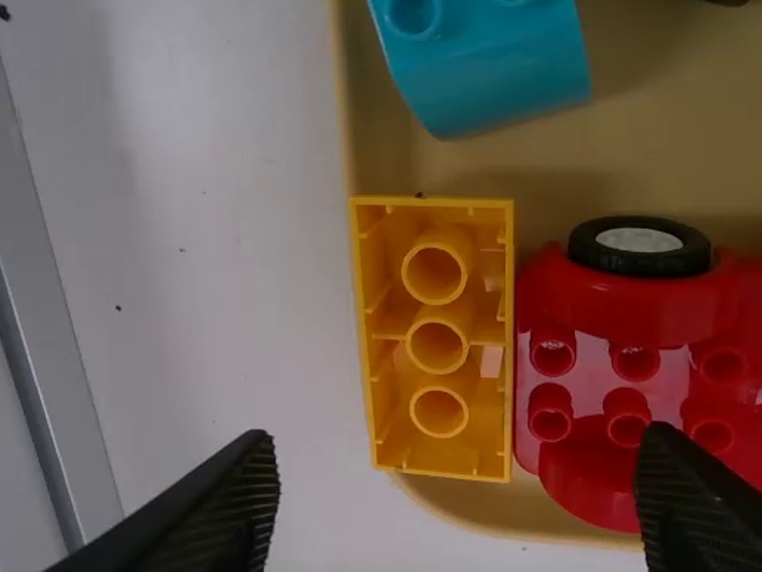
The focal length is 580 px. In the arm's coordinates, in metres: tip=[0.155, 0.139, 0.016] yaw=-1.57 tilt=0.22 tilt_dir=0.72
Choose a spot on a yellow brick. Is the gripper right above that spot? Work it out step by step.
Yellow brick: at (439, 385)
Where the gripper would land: (479, 363)
Error right in the picture ~ -0.008 m
Error up in the picture ~ -0.003 m
Picture right, in the arm's axes = (cos(yaw), sin(yaw)) = (cos(-1.57), sin(-1.57)) = (0.001, -1.000)
Picture up, in the arm's axes = (-sin(yaw), cos(yaw)) = (1.000, 0.001)
Move = error right * picture right + error up * picture up = -0.008 * (0.001, -1.000) + (-0.003) * (1.000, 0.001) = (-0.003, 0.008) m
Target = tip + move = (0.155, 0.139) + (-0.003, 0.008) = (0.152, 0.147) m
Length of the move = sqrt((-0.003)**2 + 0.008**2) = 0.009 m
Lined up (within 0.02 m)? 0.009 < 0.02, so yes
